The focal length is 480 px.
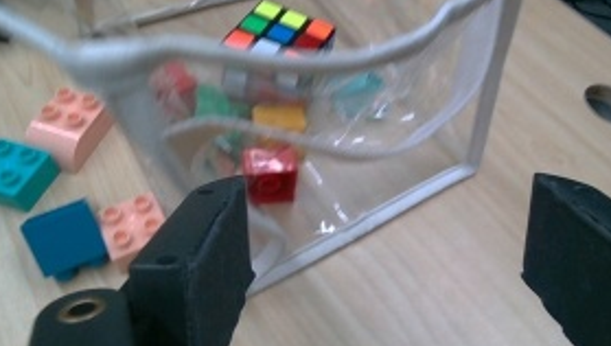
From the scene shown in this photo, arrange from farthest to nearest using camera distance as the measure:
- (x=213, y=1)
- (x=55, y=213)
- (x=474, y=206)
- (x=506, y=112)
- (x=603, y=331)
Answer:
(x=213, y=1)
(x=506, y=112)
(x=474, y=206)
(x=55, y=213)
(x=603, y=331)

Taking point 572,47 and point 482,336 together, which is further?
point 572,47

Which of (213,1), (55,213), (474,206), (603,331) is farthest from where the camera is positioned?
(213,1)

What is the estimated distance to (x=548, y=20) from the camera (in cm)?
44.7

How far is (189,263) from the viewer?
6.9cm

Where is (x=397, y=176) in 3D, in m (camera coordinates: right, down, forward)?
(0.063, 0.002, 0.319)

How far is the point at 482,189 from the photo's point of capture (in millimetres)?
320

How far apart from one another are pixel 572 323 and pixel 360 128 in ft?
0.874

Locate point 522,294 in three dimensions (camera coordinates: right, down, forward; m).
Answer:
(0.131, 0.073, 0.276)

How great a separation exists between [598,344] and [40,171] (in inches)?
11.32

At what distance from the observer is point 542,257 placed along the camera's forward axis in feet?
0.297

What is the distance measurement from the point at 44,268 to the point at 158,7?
0.239m

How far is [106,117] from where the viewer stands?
314mm

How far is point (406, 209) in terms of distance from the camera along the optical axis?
0.299 meters

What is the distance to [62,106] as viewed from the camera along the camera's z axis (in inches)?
12.01

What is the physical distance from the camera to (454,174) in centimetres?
31.8

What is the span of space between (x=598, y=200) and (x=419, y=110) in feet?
0.930

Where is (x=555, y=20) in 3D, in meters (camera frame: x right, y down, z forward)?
(0.246, -0.150, 0.448)

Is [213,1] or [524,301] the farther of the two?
[213,1]

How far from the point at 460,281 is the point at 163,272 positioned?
0.801 feet

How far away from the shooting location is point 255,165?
27.5cm

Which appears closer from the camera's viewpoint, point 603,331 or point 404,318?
point 603,331

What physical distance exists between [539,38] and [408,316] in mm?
312
